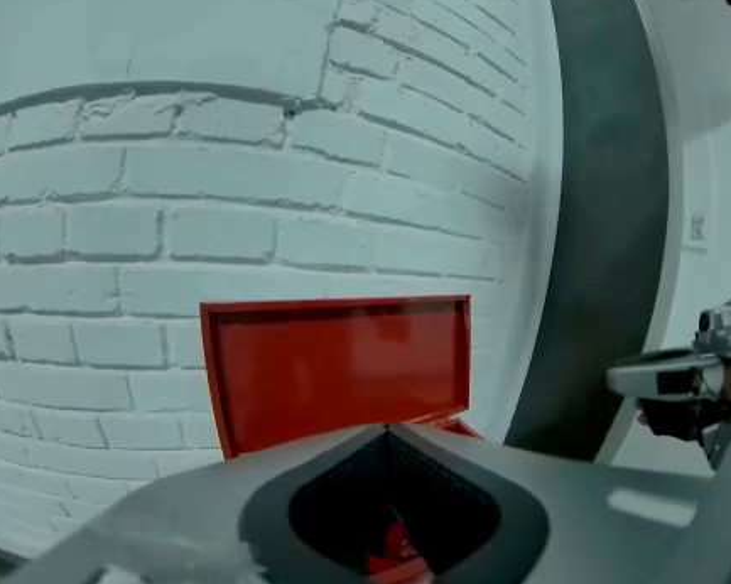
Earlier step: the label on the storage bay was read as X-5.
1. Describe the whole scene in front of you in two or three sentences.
A red container with its lid raised stands in front of a pale painted brick wall, partly hidden by the gripper in the foreground. To the right is a tall dark vertical panel beside a white area. Part of another mechanical device, with silver and black parts, shows at the right edge.
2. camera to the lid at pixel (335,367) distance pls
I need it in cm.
~31.0 cm
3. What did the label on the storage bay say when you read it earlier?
It said X-5.
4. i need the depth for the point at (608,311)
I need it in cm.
~32.4 cm
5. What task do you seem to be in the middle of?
You seem to be reaching towards an open red container by a wall, perhaps to take something out or put something in.
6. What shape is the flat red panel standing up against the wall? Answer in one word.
Rectangular
